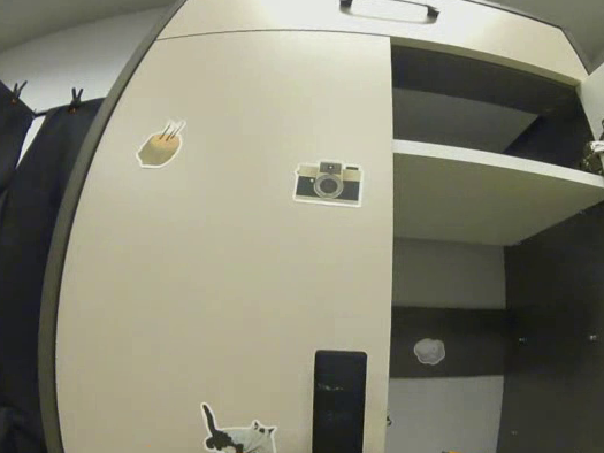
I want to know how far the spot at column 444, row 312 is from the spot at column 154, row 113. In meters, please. about 0.519 m
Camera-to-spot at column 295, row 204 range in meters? about 0.268 m
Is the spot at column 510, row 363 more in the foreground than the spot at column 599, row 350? no
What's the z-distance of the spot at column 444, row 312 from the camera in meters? about 0.548 m
